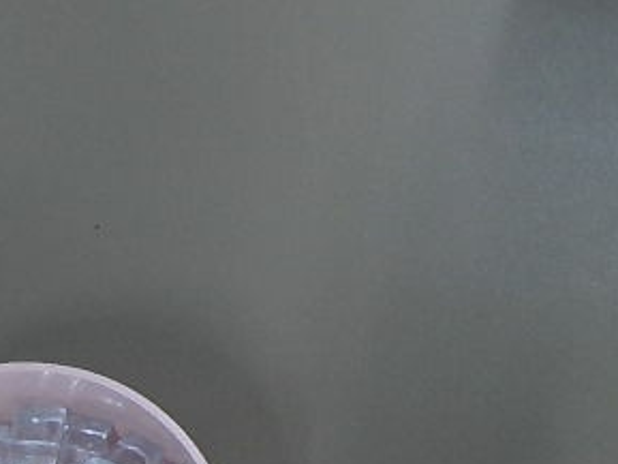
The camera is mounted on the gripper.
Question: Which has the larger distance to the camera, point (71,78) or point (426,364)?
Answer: point (71,78)

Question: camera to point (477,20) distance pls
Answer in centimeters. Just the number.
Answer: 56.3

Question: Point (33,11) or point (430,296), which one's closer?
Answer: point (430,296)

